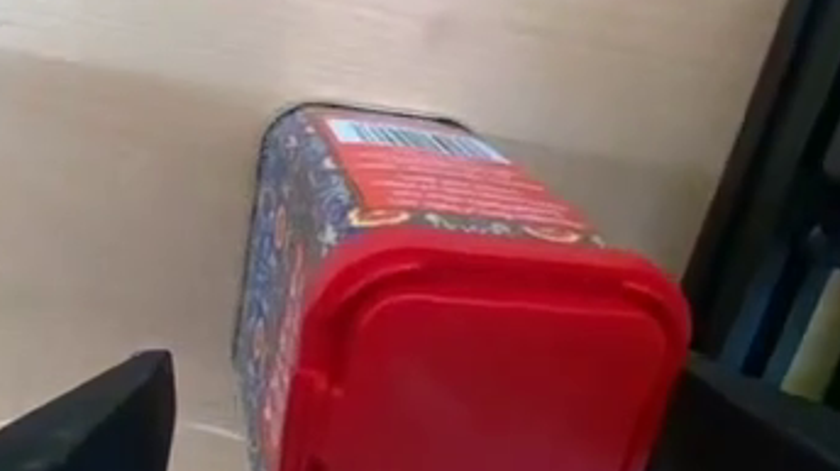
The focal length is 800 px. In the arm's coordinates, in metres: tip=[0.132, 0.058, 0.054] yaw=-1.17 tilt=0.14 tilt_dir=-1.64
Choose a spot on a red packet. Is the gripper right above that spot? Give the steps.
Red packet: at (443, 418)
Going straight down, the gripper lands at: (430, 383)
Gap right in the image: about -0.002 m
Gap up in the image: about 0.005 m (measured parallel to the ground, though from here the point appears below the landing spot)
Image right, in the arm's axes = (cos(yaw), sin(yaw)) = (cos(-1.17), sin(-1.17)) = (0.390, -0.921)
Image up, in the arm's axes = (-sin(yaw), cos(yaw)) = (0.921, 0.390)
Move = gap right * image right + gap up * image up = -0.002 * (0.390, -0.921) + 0.005 * (0.921, 0.390) = (0.004, 0.004) m
New position = tip + move = (0.132, 0.058) + (0.004, 0.004) = (0.136, 0.062) m
Distance to move = sqrt(0.004^2 + 0.004^2) = 0.006 m
Lined up (within 0.02 m)? 0.006 < 0.02, so yes
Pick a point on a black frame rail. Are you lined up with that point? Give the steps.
Black frame rail: at (819, 101)
Going straight down, the gripper lands at: (430, 383)
Gap right in the image: about 0.087 m
Gap up in the image: about 0.024 m
Image right, in the arm's axes = (cos(yaw), sin(yaw)) = (cos(-1.17), sin(-1.17)) = (0.390, -0.921)
Image up, in the arm's axes = (-sin(yaw), cos(yaw)) = (0.921, 0.390)
Move = gap right * image right + gap up * image up = 0.087 * (0.390, -0.921) + 0.024 * (0.921, 0.390) = (0.056, -0.071) m
New position = tip + move = (0.132, 0.058) + (0.056, -0.071) = (0.188, -0.013) m
Distance to move = sqrt(0.056^2 + (-0.071)^2) = 0.090 m
Lined up (within 0.02 m)? 0.090 >= 0.02, so no
